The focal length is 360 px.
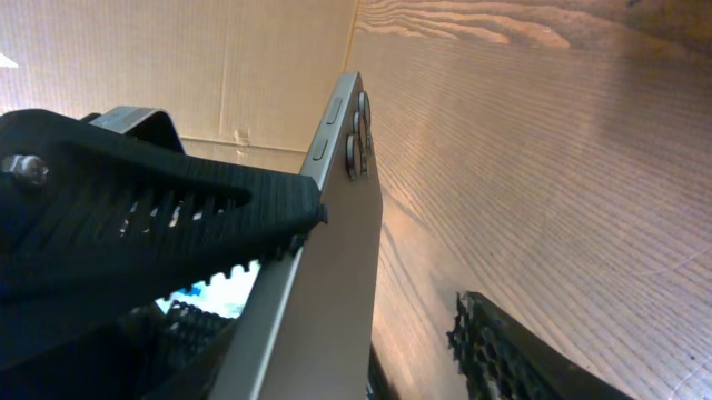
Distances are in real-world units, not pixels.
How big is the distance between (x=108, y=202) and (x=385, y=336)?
0.401 metres

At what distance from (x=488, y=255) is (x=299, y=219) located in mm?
237

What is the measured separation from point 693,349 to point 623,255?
4.7 centimetres

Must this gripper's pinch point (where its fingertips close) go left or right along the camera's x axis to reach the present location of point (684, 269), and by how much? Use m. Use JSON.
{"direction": "right", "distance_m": 0.148}

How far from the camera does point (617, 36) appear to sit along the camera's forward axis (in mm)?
196

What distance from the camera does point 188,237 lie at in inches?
2.67

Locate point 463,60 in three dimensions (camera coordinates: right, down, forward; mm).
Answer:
(102, -126, 330)

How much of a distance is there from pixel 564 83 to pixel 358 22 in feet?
1.610

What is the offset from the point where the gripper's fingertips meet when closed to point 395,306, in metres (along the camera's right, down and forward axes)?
(0.050, 0.090, 0.322)

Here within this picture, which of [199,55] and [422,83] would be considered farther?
[199,55]

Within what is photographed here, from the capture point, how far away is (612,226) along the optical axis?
0.627 ft

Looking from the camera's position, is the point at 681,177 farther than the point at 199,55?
No

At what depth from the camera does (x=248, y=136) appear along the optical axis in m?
0.704

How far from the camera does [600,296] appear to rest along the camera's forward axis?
0.636 feet

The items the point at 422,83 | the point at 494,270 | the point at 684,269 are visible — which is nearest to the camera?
the point at 684,269

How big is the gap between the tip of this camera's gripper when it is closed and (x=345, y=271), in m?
0.030

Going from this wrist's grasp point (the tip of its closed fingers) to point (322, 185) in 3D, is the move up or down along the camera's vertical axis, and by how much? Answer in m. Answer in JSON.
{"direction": "up", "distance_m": 0.038}

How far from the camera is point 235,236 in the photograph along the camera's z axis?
2.75 inches

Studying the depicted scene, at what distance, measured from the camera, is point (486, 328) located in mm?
74

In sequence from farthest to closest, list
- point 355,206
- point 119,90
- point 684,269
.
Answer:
point 119,90 > point 684,269 > point 355,206

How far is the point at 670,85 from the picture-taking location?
171 mm

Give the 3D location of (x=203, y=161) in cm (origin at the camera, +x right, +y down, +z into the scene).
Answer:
(-3.6, -0.9, 8.6)

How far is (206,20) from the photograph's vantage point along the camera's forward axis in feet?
1.987

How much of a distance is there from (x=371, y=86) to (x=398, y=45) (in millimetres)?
92

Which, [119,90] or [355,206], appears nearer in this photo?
[355,206]

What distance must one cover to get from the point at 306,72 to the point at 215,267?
66.0 centimetres

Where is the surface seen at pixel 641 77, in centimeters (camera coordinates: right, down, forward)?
(14.8, -6.2, 18.3)
